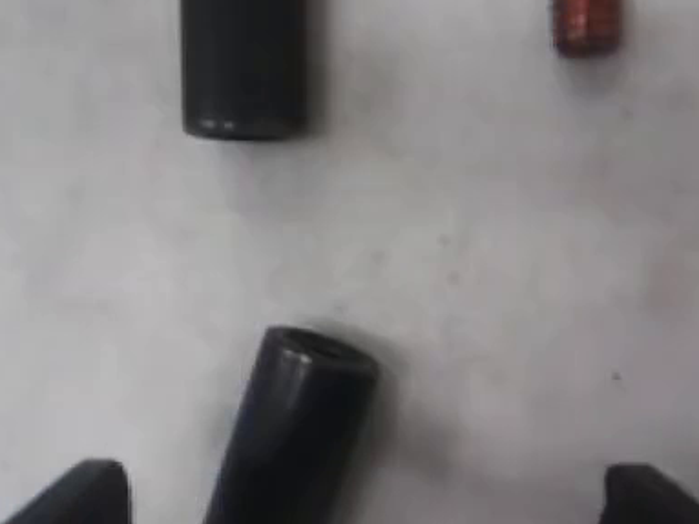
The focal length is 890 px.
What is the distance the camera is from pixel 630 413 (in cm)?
12.7

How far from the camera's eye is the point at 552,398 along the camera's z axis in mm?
130

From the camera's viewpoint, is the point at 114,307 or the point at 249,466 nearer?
the point at 249,466

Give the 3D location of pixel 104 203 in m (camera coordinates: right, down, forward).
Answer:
(-0.040, -0.009, 0.147)

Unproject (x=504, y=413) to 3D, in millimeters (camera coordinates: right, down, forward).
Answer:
(23, 22, 132)

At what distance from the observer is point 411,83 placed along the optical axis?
0.133 m

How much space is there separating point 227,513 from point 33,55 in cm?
8.0

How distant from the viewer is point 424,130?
0.133 meters

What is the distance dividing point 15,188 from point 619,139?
0.318ft

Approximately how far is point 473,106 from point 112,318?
2.65 inches

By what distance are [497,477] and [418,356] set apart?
0.070 ft

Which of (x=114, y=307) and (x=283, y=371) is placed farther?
(x=114, y=307)

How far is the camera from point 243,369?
0.142 meters

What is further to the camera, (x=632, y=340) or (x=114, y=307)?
(x=114, y=307)

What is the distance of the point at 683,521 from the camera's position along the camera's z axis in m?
0.098

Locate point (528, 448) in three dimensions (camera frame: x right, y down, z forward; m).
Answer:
(0.026, 0.027, 0.131)

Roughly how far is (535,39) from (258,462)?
0.072 meters

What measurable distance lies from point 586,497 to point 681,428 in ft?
0.055

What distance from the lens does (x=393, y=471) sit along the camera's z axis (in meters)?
0.136

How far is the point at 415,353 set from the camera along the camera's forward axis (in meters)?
0.135

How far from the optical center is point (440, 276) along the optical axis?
0.437ft
